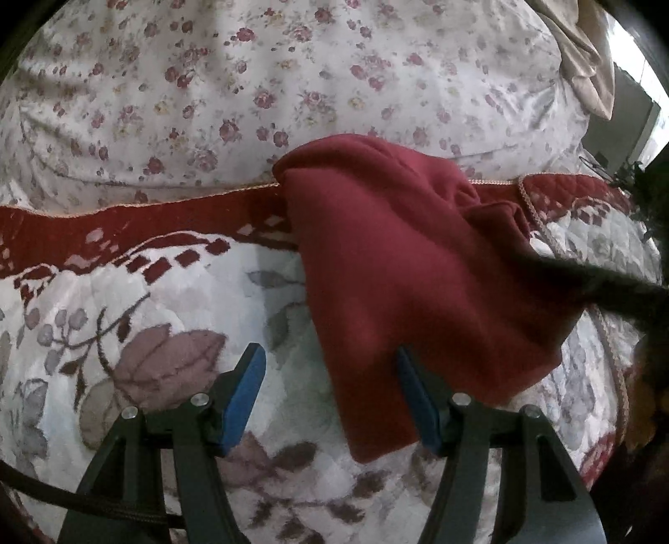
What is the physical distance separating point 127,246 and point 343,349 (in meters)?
0.260

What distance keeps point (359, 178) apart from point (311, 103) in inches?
6.83

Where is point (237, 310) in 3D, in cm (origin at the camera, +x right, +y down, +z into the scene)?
(-6.9, 2.2, 18.0)

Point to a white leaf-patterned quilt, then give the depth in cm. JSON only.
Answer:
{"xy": [176, 301], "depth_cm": 17.8}

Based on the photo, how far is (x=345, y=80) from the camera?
0.266 metres

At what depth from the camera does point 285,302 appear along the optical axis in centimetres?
19.0

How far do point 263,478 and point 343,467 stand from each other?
1.84 inches

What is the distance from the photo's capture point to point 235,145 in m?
0.276

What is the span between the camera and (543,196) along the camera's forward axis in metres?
0.339

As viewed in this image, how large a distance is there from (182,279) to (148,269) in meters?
0.045

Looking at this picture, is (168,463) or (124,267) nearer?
(168,463)

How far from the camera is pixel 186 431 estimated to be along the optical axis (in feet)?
0.187

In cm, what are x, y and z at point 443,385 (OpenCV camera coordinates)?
(4.0, 3.8, 8.1)

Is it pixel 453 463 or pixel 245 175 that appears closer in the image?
pixel 453 463

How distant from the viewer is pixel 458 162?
347 millimetres

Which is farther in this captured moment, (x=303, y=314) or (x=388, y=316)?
(x=303, y=314)

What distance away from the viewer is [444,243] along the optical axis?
0.510ft

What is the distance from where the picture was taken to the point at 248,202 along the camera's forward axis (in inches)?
11.18
